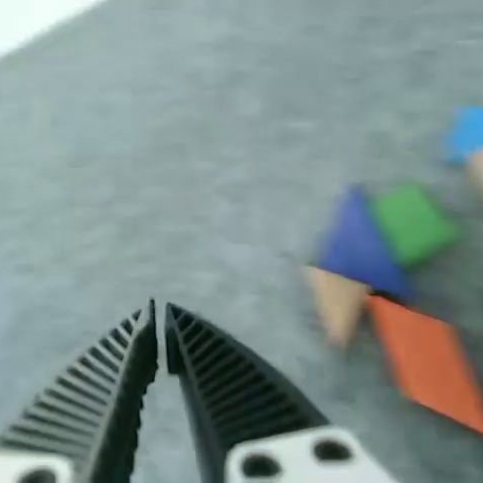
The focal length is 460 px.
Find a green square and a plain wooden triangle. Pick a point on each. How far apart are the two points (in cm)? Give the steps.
Green square: at (418, 230), depth ≈ 22.2 cm
Plain wooden triangle: at (339, 296), depth ≈ 22.5 cm
Offset in the image plane ≈ 4.9 cm
Depth offset = 22.5 − 22.2 = 0.3 cm
Total distance = √(offset in the image plane² + depth offset²) = √(4.9² + 0.3²) = 4.9 cm
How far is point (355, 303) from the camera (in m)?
0.221
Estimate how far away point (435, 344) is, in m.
0.202
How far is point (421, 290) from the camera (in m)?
0.221
